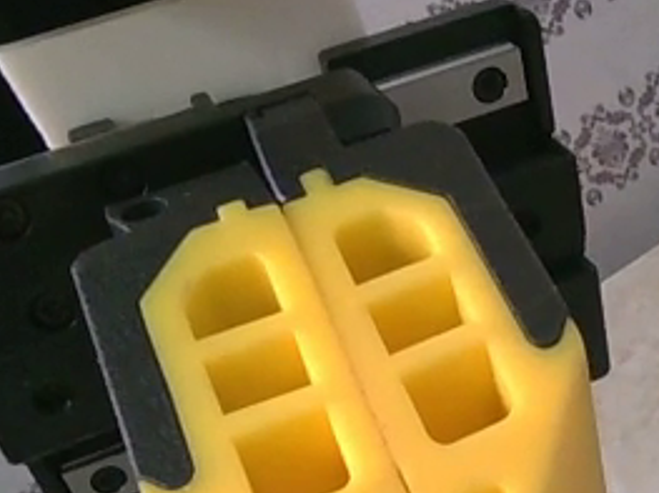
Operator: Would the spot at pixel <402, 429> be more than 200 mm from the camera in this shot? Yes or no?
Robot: no
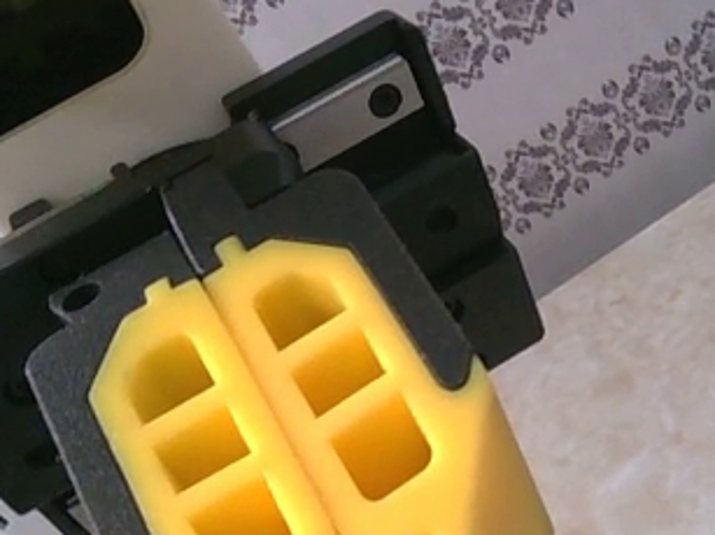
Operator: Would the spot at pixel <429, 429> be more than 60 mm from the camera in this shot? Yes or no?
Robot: yes
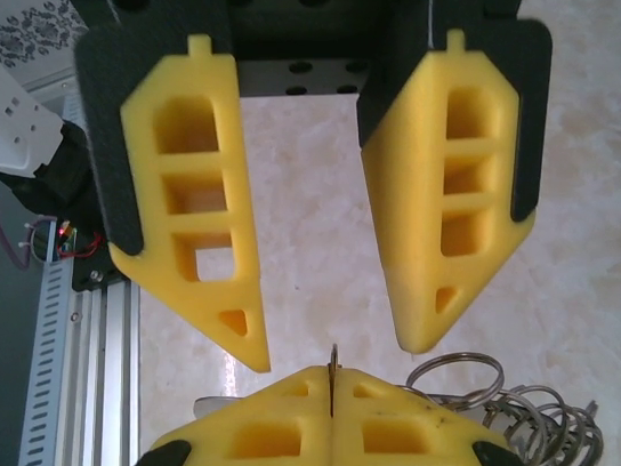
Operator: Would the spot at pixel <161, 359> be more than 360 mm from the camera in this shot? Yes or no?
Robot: yes
